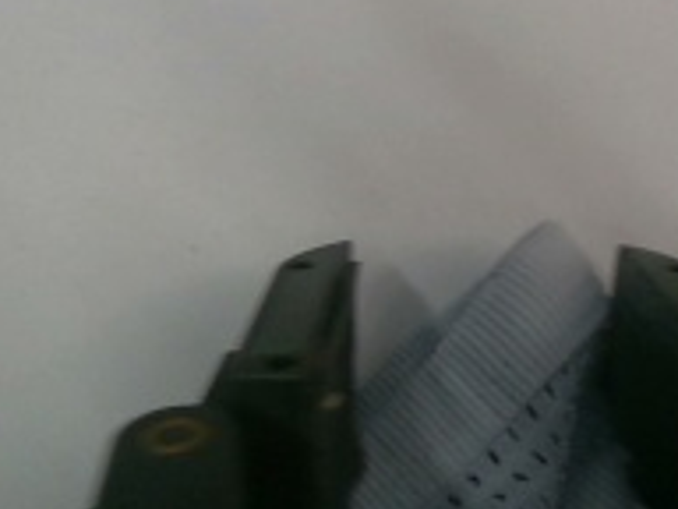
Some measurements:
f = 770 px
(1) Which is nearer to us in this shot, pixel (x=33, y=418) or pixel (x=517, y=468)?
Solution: Pixel (x=517, y=468) is nearer the lens.
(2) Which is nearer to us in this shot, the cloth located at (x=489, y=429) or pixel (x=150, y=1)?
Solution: The cloth located at (x=489, y=429) is nearer the lens.
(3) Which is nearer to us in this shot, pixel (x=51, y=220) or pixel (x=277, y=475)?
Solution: Pixel (x=277, y=475) is nearer the lens.
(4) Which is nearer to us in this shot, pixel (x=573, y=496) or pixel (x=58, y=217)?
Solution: Pixel (x=573, y=496) is nearer the lens.
